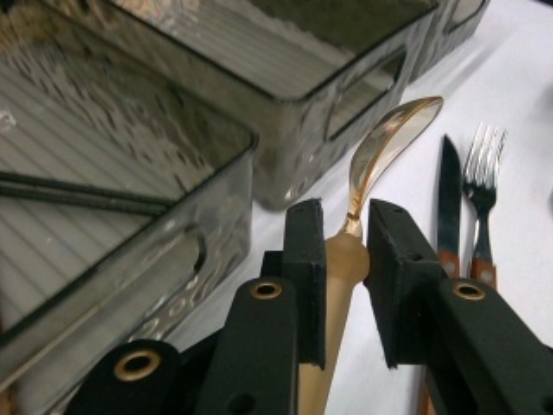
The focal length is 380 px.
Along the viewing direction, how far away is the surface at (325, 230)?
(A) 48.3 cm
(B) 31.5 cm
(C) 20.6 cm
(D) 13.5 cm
(C) 20.6 cm
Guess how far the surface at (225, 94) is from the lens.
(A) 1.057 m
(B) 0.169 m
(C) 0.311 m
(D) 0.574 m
(B) 0.169 m
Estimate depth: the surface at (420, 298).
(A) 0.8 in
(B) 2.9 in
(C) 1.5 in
(B) 2.9 in
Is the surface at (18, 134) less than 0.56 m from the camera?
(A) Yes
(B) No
(A) Yes
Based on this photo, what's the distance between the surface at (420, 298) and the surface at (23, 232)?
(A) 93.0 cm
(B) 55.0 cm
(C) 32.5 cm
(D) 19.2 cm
(D) 19.2 cm
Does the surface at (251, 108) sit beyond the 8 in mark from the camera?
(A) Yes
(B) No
(B) No
